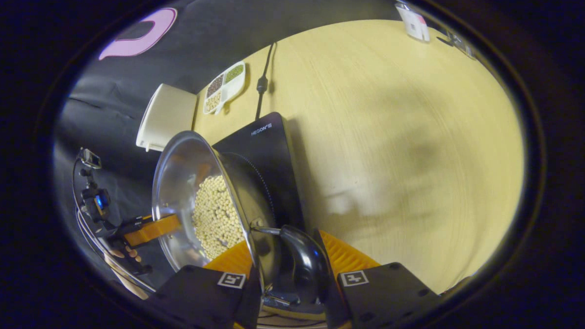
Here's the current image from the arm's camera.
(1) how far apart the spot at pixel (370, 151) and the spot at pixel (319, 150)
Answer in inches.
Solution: I get 2.8 inches.
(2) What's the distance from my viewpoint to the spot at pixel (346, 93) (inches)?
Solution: I'd estimate 8.0 inches.
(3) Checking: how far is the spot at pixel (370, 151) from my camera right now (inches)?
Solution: Depth: 7.1 inches.
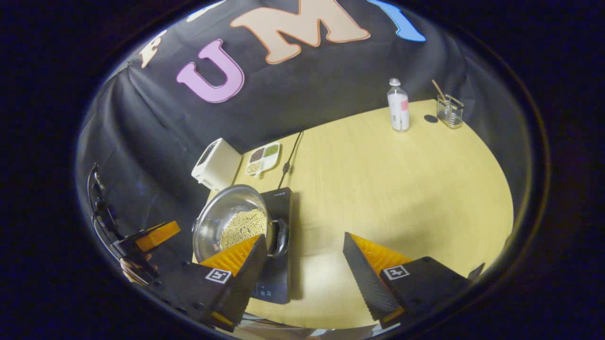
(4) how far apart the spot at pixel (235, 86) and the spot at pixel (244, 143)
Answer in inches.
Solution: I get 12.4 inches.
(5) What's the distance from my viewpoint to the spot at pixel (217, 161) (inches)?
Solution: I'd estimate 21.7 inches.
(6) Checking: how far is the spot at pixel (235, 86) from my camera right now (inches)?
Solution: Depth: 16.7 inches.
